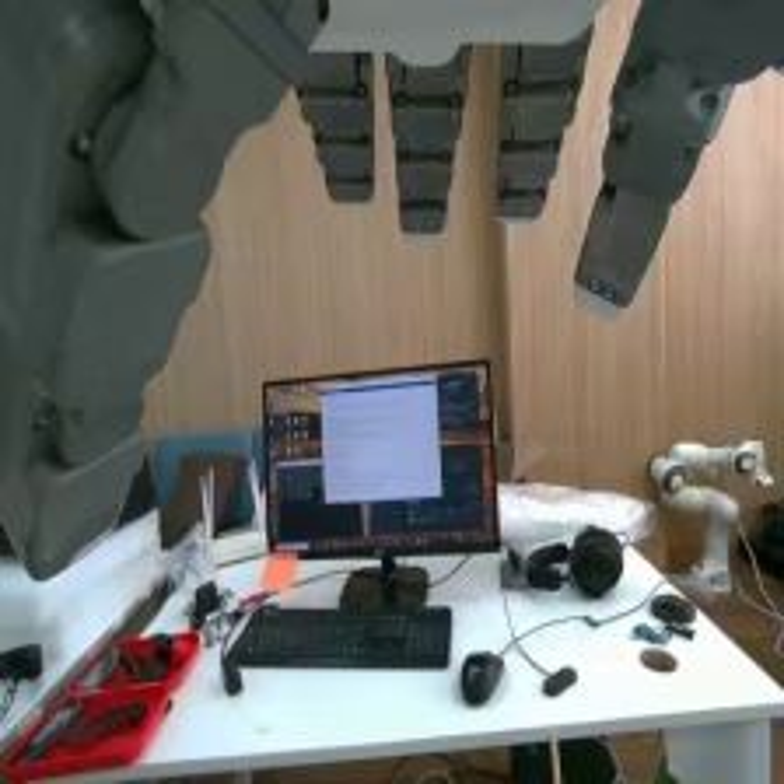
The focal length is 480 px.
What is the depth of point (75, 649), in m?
1.024
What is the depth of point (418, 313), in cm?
276.1
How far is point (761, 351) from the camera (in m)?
2.726
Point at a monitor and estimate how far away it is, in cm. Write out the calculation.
Location: (386, 463)
Opposite edges: (268, 487), (495, 474)
Size in pixels = √((495 - 268)² + (487 - 474)²) = 227 px
True size ≈ 53.4 cm
Distance from the camera = focal length · true size / size in pixels = 480 · 53.4 / 227 = 112.9 cm
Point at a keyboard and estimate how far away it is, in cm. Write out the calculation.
Location: (274, 635)
Opposite edges: (239, 638), (449, 638)
Size in pixels = 449 - 239 = 210 px
True size ≈ 43.3 cm
Distance from the camera = focal length · true size / size in pixels = 480 · 43.3 / 210 = 99.0 cm
